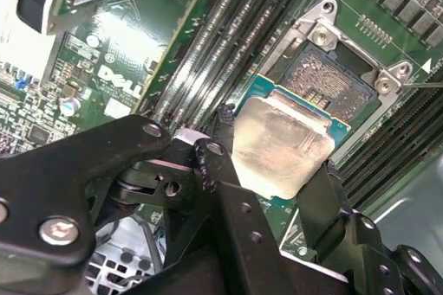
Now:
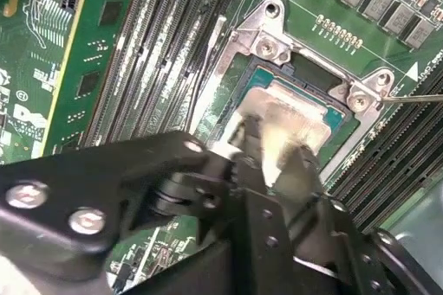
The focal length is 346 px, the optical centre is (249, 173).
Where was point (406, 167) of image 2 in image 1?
[412, 142]
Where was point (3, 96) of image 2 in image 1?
[93, 57]
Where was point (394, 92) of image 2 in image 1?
[411, 80]
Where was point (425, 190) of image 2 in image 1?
[425, 163]
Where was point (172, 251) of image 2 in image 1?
hidden
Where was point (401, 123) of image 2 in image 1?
[413, 106]
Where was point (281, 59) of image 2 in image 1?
[329, 46]
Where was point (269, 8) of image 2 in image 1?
[325, 5]
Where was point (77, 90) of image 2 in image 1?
[173, 56]
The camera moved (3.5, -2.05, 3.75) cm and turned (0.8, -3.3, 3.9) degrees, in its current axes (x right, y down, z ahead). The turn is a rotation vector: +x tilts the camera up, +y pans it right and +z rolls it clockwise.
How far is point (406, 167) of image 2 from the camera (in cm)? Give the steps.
Match in image 1: (412, 142)
Lens distortion: small
Corrected for the turn = (412, 142) rotated by (-0.8, 3.3, -3.9) degrees = (434, 134)
Disparity in y = 134 - 167 = -33 px
Pixels from centre = 134 - 173 = -39 px
Depth = (focal length · move down - pixels from centre · move ahead) / disparity = (346 · (-2.05) - (-39) · 3.75) / (-33) = (-709.3 - (-146.25)) / (-33) = -563.05 / (-33) = 17.1 cm
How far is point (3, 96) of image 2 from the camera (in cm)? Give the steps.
Match in image 1: (93, 57)
Lens distortion: too large to triangulate
Depth by eye ≈ 15.8 cm
